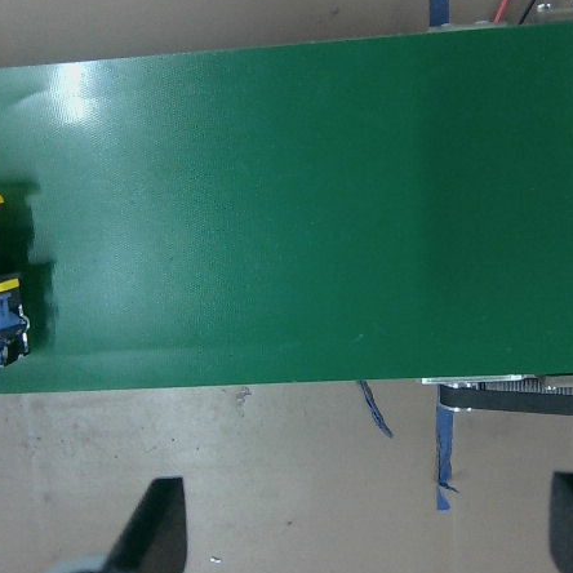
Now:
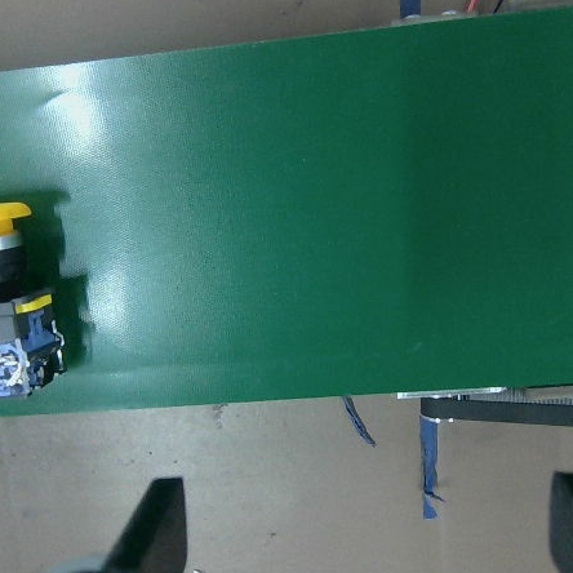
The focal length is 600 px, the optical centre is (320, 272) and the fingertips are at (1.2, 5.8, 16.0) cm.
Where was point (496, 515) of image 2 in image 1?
[508, 508]
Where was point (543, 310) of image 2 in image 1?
[556, 302]
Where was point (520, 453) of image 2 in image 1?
[532, 446]
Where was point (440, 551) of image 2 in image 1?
[452, 543]
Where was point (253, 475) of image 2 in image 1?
[273, 464]
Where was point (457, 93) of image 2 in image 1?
[479, 99]
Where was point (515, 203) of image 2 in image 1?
[527, 203]
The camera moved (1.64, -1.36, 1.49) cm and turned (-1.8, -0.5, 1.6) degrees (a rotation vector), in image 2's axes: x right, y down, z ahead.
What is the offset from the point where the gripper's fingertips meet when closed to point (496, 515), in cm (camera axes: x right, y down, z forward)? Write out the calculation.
Same point in image 1: (508, 508)
Lens distortion: small
With the camera's turn undone = (508, 508) rotated by (1.8, 0.5, -1.6) degrees = (518, 482)
Shift in y = 482 - 515 = -33 px
Pixels from centre = 482 - 272 = 210 px
Depth = (focal length × move down - pixels from centre × move ahead) / shift = (600 × (-1.36) - 210 × 1.49) / (-33) = (-816 - 312.9) / (-33) = -1128.9 / (-33) = 34.2 cm
Right of the camera = (x - centre x) × depth / focal length = (496 - 320) × 34.2 / 600 = 10.0 cm
Down from the camera = (y - centre y) × depth / focal length = (515 - 272) × 34.2 / 600 = 13.9 cm
From the fingertips = (right, down, depth) - fingertips = (10.0, 13.9, 34.2) - (1.2, 5.8, 16.0) = (8.8, 8.1, 18.2) cm
Between the fingers? no
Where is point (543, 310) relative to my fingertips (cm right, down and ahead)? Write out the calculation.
Same point in image 1: (556, 302)
Lens distortion: small
With the camera's turn undone = (556, 302) rotated by (1.8, 0.5, -1.6) degrees = (562, 277)
Shift in y = 277 - 310 = -33 px
Pixels from centre = 277 - 272 = 5 px
Depth = (focal length × move down - pixels from centre × move ahead) / shift = (600 × (-1.36) - 5 × 1.49) / (-33) = (-816 - 7.45) / (-33) = -823.45 / (-33) = 25.0 cm
Right of the camera = (x - centre x) × depth / focal length = (543 - 320) × 25.0 / 600 = 9.3 cm
Down from the camera = (y - centre y) × depth / focal length = (310 - 272) × 25.0 / 600 = 1.6 cm
From the fingertips = (right, down, depth) - fingertips = (9.3, 1.6, 25.0) - (1.2, 5.8, 16.0) = (8.1, -4.2, 9.0) cm
Between the fingers? no
